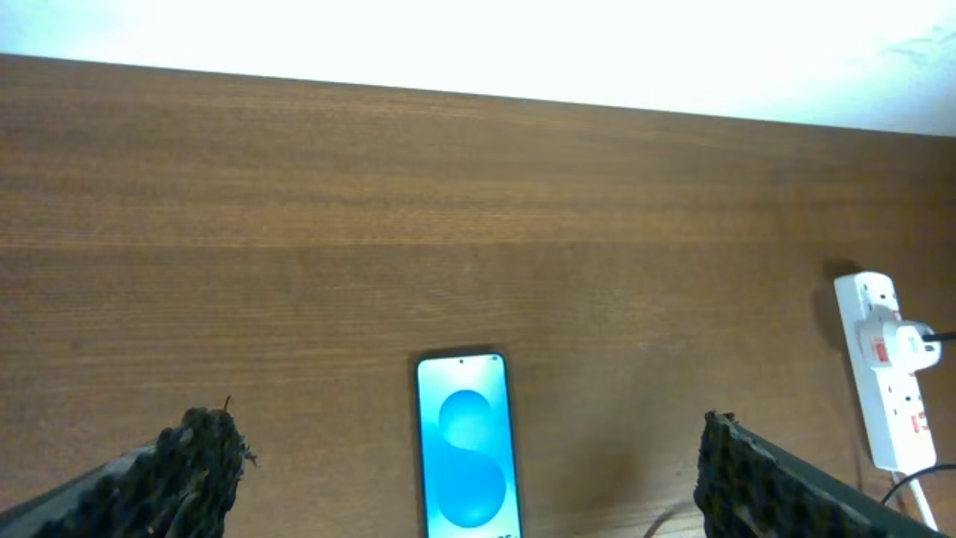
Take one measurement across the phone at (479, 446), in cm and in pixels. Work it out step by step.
Actual span ≈ 7.2 cm
Endpoints: (421, 450), (511, 444)
Span in pixels = √((511 - 421)² + (450 - 444)²) = 90 px
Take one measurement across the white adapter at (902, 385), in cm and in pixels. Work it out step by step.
Actual span ≈ 20.4 cm
Endpoints: (877, 273), (921, 468)
Span in pixels = √((921 - 877)² + (468 - 273)²) = 200 px
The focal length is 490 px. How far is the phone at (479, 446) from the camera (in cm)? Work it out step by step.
Distance = focal length × actual span / span in pixels = 490 × 7.2 / 90 = 39.2 cm
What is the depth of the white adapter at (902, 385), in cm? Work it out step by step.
Distance = focal length × actual span / span in pixels = 490 × 20.4 / 200 = 50.0 cm
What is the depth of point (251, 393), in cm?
35.6
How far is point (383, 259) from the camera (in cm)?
40.6
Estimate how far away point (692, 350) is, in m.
0.473
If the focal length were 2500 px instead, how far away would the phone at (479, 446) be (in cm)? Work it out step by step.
Distance = focal length × actual span / span in pixels = 2500 × 7.2 / 90 = 200.0 cm
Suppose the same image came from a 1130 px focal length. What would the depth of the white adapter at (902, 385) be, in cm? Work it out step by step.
Distance = focal length × actual span / span in pixels = 1130 × 20.4 / 200 = 115.3 cm
